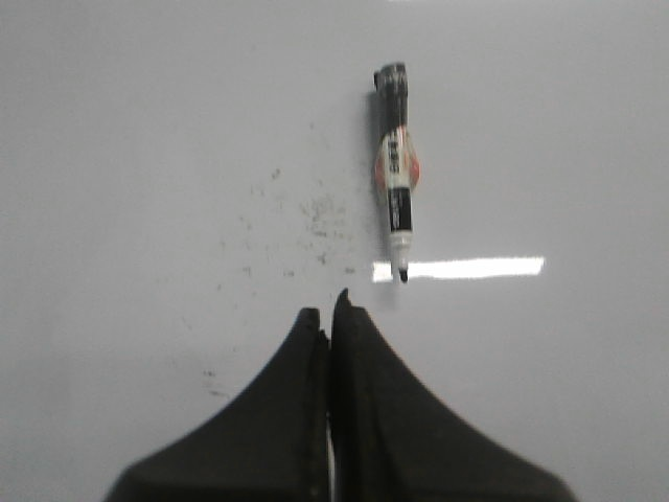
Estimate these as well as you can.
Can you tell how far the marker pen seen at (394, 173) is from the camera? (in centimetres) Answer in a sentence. In camera coordinates, the marker pen seen at (394, 173) has a depth of 32.5 cm.
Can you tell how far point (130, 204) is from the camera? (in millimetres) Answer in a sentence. Point (130, 204) appears at a camera distance of 350 mm.
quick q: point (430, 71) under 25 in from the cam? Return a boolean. True
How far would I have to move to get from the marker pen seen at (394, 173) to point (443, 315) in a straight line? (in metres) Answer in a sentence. The marker pen seen at (394, 173) and point (443, 315) sit about 0.098 m from each other.
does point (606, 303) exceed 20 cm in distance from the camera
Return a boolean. True
